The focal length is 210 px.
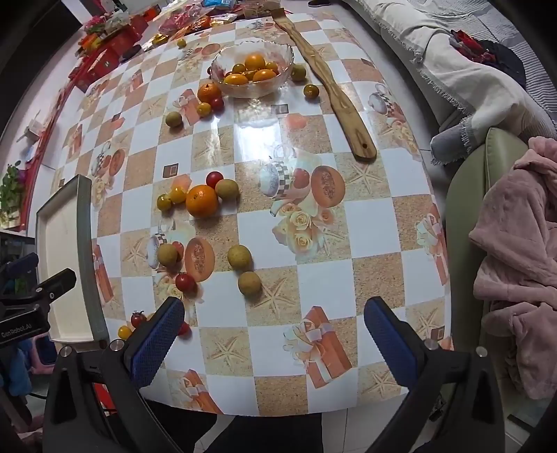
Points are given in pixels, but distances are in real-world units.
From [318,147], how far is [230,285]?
20.1cm

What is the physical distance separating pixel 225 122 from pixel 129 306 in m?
0.300

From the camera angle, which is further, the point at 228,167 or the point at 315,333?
the point at 228,167

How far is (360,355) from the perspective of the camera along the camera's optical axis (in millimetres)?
211

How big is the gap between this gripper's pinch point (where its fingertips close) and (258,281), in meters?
0.095

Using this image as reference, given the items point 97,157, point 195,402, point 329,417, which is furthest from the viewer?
point 329,417

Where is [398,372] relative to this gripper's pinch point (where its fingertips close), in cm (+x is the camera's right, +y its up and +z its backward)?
(4.9, -1.8, 6.6)

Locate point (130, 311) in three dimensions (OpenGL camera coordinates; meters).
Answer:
(-0.208, -0.107, -0.248)

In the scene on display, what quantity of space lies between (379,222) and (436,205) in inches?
3.78

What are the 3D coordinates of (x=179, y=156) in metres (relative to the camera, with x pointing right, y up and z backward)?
(-0.135, 0.117, -0.271)

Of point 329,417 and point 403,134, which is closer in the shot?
point 403,134

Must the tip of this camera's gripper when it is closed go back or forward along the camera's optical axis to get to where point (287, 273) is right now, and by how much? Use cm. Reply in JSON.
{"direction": "forward", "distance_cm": 10.7}

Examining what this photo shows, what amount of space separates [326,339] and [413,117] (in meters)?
1.119

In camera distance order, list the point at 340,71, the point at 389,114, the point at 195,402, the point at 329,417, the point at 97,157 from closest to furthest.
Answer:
the point at 195,402 < the point at 389,114 < the point at 340,71 < the point at 97,157 < the point at 329,417

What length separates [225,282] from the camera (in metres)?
0.241

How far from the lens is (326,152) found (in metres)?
0.251

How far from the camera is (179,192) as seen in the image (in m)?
0.245

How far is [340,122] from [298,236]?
16.6 centimetres

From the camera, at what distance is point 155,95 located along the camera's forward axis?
0.300m

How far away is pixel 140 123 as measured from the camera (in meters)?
0.292

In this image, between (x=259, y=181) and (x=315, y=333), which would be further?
(x=259, y=181)

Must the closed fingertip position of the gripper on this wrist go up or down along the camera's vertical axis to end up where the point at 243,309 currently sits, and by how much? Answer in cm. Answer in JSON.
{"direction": "down", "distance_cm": 4.6}

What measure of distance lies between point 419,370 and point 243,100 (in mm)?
353

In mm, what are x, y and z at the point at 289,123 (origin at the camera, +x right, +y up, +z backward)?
(22, 155, -262)

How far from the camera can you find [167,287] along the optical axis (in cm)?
24.7

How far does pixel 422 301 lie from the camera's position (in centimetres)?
20.7

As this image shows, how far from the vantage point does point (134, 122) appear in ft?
0.967
